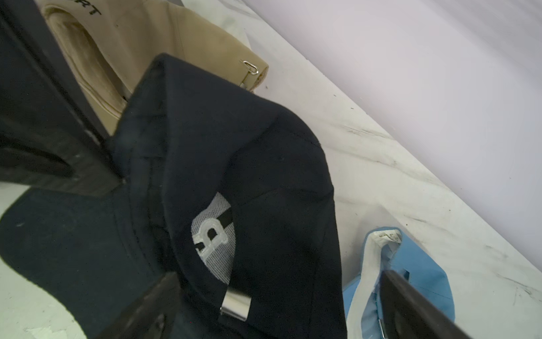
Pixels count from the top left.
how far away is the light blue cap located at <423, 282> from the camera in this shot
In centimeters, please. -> 32.6 centimeters
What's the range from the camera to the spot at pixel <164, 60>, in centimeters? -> 9.4 centimeters
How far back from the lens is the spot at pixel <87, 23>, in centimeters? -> 19.1 centimeters
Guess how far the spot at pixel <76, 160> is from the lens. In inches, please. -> 3.6 inches
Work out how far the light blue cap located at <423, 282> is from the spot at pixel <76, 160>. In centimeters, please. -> 41.0 centimeters
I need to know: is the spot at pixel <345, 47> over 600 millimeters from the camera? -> no
